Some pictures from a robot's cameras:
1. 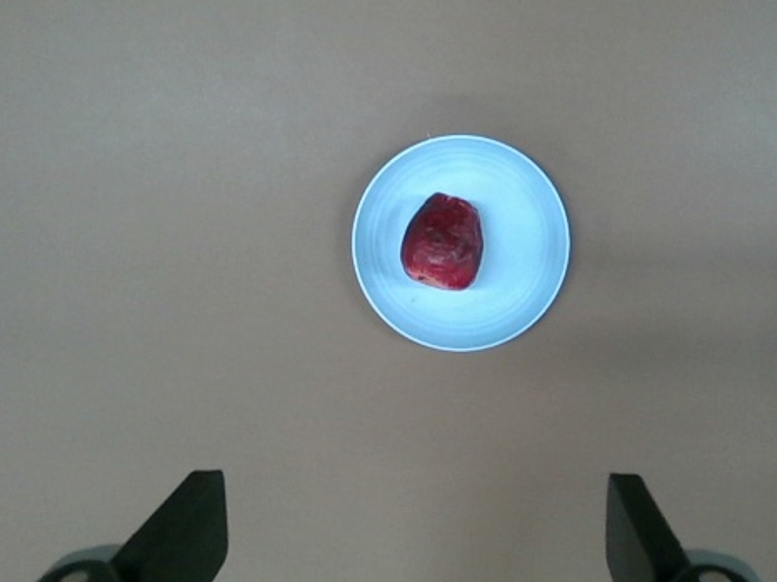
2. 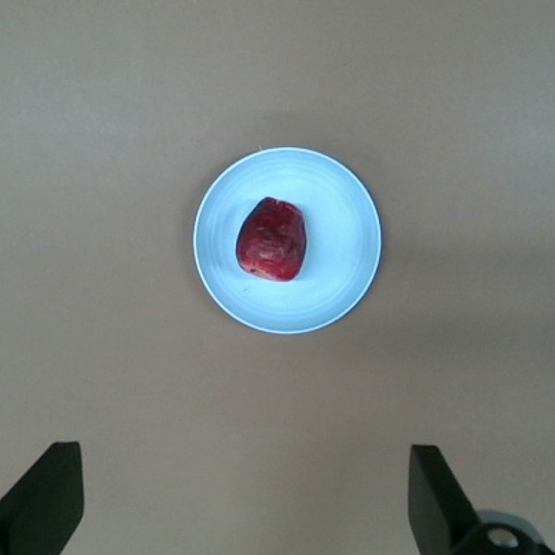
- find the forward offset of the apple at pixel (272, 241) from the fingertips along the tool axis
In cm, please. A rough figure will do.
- 37 cm
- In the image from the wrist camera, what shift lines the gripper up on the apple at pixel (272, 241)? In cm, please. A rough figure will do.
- 0 cm to the right / 6 cm up
